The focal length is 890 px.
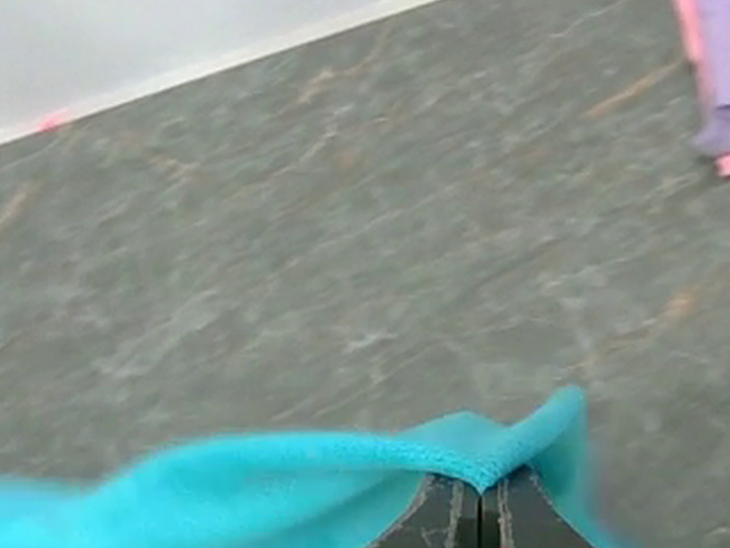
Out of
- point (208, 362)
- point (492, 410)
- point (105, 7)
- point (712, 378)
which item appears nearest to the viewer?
point (712, 378)

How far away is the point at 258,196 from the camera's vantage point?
2.294 ft

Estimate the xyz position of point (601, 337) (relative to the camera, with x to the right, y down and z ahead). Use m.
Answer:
(0.145, 0.039, 0.529)

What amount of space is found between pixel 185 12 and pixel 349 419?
1.267ft

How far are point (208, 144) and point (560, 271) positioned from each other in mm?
328

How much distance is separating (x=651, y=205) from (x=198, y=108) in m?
0.398

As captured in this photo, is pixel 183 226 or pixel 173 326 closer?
pixel 173 326

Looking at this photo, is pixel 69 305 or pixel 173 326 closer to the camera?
pixel 173 326

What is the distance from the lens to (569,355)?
1.742 ft

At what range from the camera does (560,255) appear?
0.570 m

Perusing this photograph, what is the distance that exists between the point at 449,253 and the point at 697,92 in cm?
20.5

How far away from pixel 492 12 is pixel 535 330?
0.955ft

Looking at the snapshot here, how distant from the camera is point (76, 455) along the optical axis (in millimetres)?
635

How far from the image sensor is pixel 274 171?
0.706 meters

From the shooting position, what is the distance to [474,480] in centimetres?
11.9

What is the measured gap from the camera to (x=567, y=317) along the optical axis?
1.790 ft

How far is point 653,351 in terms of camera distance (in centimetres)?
51.2

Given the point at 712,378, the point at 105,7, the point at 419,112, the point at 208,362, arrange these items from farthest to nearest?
the point at 105,7, the point at 419,112, the point at 208,362, the point at 712,378

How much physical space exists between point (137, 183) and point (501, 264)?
12.91 inches

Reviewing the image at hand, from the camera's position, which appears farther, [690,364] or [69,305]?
[69,305]

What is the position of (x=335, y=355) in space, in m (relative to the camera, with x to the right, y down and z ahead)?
(-0.018, 0.055, 0.596)

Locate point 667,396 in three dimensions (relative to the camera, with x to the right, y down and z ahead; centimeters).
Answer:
(17.5, 7.1, 49.4)

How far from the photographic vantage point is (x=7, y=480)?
0.645 m
